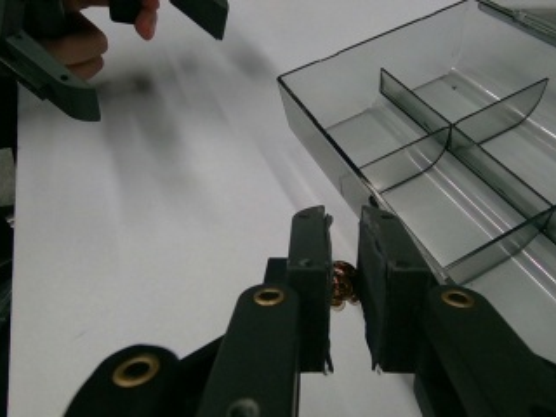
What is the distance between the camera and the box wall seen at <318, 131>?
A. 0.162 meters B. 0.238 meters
A
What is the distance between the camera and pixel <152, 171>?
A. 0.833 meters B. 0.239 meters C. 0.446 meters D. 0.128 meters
B
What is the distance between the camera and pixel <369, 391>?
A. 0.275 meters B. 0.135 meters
B
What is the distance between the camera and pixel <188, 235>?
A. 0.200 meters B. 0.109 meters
A
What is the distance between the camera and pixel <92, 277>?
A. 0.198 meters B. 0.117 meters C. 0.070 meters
A
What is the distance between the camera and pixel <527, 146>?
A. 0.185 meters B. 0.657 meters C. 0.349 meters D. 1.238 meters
A
